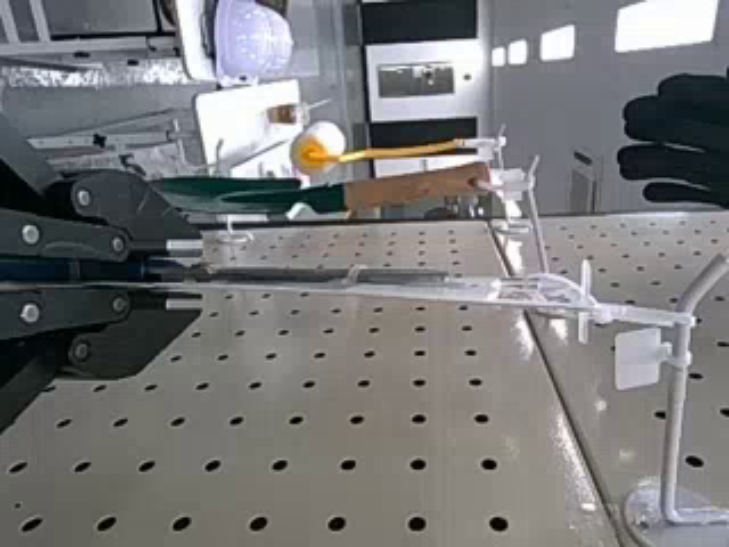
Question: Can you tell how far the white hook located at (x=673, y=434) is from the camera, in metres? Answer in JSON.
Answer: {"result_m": 0.145}

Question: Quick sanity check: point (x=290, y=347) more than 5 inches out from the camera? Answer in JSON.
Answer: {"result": true}

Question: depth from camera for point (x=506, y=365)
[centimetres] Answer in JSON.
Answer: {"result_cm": 26.5}

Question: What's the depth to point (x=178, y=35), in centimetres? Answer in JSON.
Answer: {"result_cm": 137.2}

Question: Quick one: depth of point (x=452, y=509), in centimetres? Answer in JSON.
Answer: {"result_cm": 18.1}

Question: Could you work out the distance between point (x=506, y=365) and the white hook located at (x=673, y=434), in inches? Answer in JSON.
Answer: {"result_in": 4.8}

